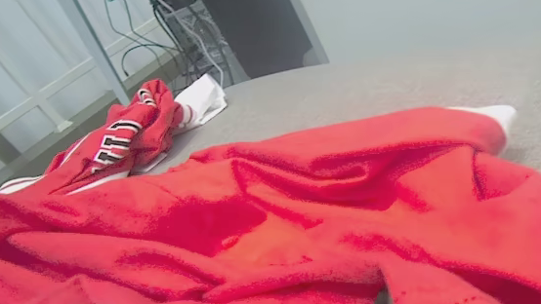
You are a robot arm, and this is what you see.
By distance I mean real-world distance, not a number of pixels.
distance from pixel x=14, y=35 to pixel x=302, y=189 is roughly 250.2 centimetres
Between pixel x=302, y=189 and pixel x=180, y=107, the greater distance from the camera belongs to pixel x=180, y=107.
In the comparison between pixel x=309, y=166 and pixel x=14, y=35, the closer to the camera is pixel x=309, y=166.
Pixel x=28, y=53 is at a depth of 247.9 centimetres.
The estimated distance from pixel x=309, y=166 to pixel x=326, y=148 is 1.1 centimetres.
